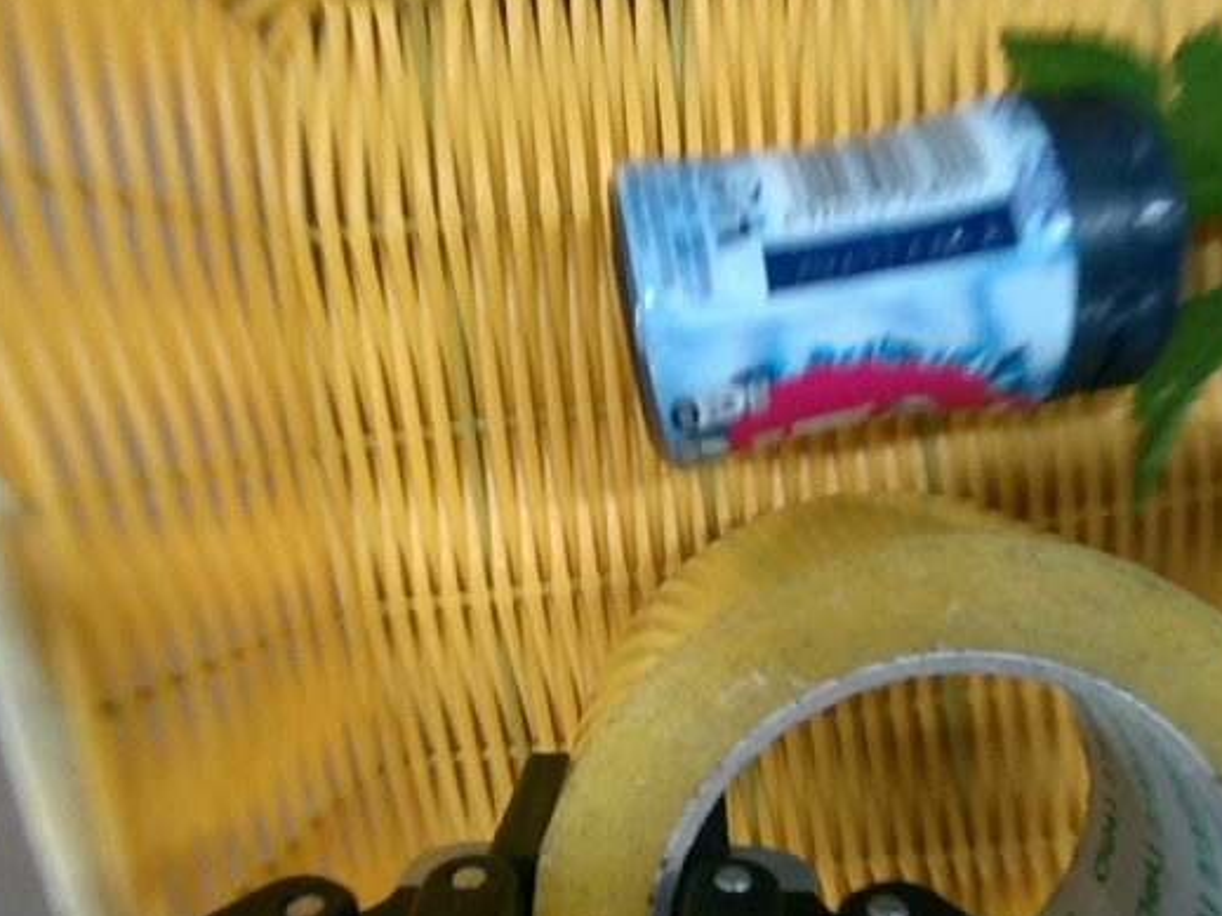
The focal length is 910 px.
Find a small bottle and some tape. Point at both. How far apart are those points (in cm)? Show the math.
Small bottle: at (895, 267), depth ≈ 12.3 cm
Tape: at (966, 717), depth ≈ 18.3 cm
Gap in the image plane ≈ 8.1 cm
Depth gap = 18.3 - 12.3 = 6.0 cm
Straight-line distance = sqrt(gap in the image plane^2 + depth gap^2) = sqrt(8.1^2 + 6.0^2) = 10.1 cm
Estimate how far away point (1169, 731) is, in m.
0.11
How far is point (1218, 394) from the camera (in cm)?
16.8
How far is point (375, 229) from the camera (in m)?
0.17
